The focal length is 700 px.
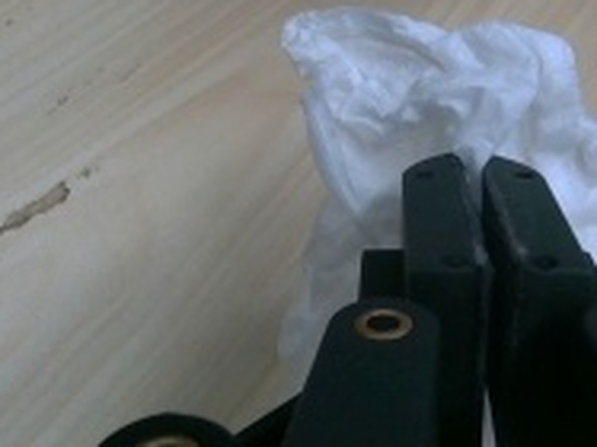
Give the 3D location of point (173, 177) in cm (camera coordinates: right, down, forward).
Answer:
(-3.4, -1.3, 19.9)

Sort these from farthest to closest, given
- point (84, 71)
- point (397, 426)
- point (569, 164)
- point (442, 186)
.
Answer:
point (84, 71) → point (569, 164) → point (442, 186) → point (397, 426)

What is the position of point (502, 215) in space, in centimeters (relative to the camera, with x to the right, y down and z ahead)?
(2.7, -0.1, 8.9)

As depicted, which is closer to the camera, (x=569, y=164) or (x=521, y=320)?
(x=521, y=320)

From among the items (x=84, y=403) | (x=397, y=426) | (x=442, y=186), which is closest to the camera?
(x=397, y=426)

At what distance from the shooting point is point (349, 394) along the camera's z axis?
0.206ft

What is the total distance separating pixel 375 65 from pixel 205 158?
0.266 ft

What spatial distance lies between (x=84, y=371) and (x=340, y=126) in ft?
0.298

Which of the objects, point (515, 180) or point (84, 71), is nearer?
point (515, 180)

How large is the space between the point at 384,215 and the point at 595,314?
0.191 feet

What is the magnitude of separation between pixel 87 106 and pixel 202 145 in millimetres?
34

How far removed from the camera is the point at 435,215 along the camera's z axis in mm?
91

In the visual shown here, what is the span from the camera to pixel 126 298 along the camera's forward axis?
184 mm

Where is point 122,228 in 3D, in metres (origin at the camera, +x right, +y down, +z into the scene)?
(-0.045, 0.001, 0.192)

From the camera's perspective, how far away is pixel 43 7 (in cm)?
22.2

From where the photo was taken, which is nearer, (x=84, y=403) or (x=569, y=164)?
(x=569, y=164)

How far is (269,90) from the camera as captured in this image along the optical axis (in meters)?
0.215

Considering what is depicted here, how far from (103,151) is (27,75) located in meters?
0.035

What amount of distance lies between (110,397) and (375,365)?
121mm

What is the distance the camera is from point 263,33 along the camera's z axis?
0.224m

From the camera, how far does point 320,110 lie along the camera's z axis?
128 millimetres

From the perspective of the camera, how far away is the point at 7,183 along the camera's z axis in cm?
19.5

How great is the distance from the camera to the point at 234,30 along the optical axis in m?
0.224
